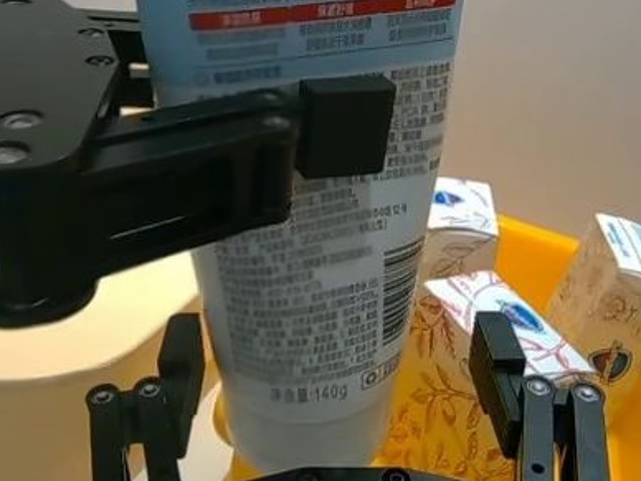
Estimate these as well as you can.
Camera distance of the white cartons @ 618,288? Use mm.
305 mm
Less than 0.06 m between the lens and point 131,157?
no
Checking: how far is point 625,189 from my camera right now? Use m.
0.436 m
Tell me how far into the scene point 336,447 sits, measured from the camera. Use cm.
15.7 cm
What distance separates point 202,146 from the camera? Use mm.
92 mm
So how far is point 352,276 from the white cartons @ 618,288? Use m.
0.210 m
